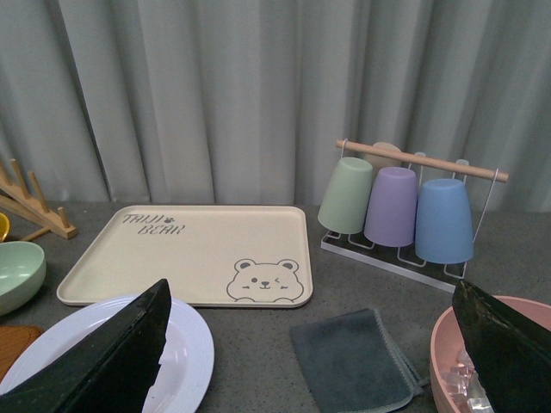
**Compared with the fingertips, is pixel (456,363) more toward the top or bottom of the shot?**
Pixel (456,363) is closer to the bottom edge than the fingertips.

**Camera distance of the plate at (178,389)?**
Close to 0.364 meters.

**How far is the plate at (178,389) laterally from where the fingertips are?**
0.113 meters to the left or so.

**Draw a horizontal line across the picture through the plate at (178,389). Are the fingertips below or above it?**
In the picture, the fingertips are above the plate at (178,389).

